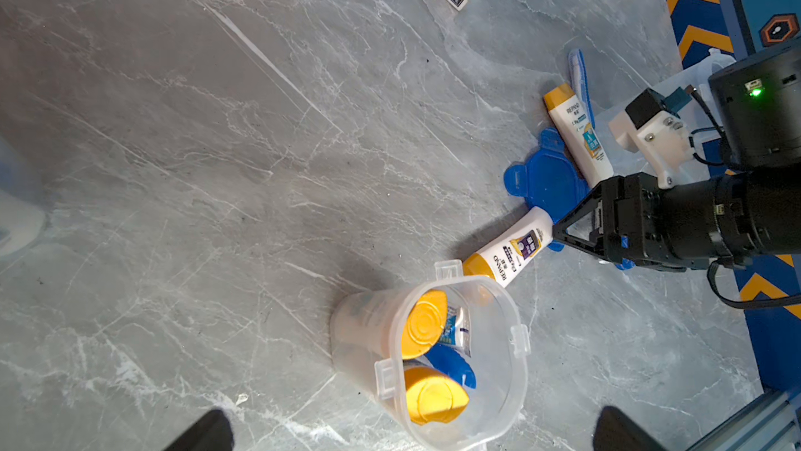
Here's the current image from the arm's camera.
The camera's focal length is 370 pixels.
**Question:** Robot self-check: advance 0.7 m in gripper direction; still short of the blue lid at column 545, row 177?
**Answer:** Nope

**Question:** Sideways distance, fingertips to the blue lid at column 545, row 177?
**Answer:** 0.148 m to the right

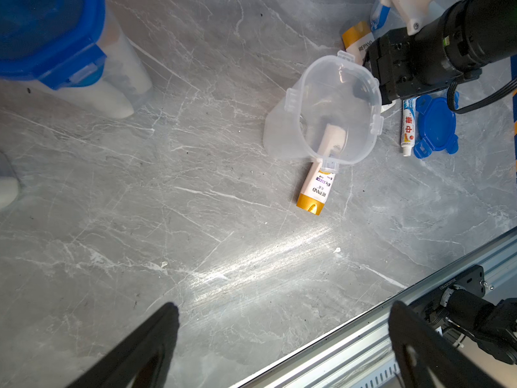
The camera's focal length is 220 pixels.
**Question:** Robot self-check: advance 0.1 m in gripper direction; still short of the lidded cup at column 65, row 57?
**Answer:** Nope

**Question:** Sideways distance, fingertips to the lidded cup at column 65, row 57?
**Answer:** 0.115 m to the left

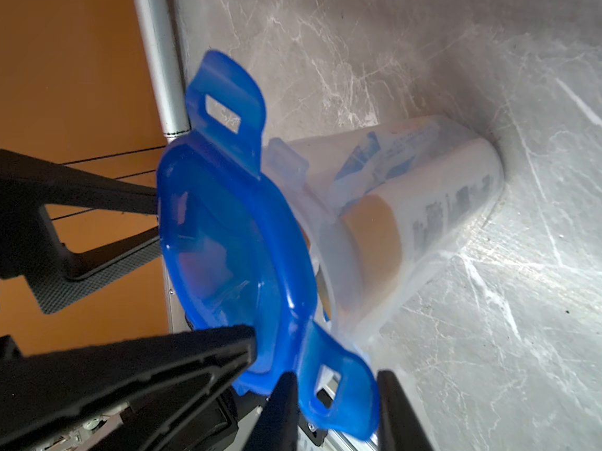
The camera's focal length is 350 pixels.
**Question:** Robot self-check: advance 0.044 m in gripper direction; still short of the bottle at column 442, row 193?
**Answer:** Yep

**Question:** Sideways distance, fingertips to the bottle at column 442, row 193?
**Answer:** 0.043 m to the right

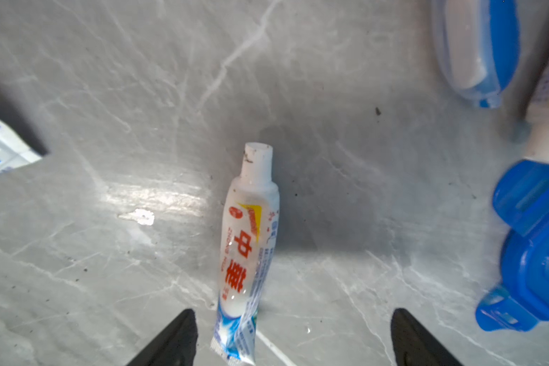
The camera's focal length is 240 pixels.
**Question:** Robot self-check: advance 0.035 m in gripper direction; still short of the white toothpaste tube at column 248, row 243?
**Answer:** Nope

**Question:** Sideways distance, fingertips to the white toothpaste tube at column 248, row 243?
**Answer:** 0.020 m to the left

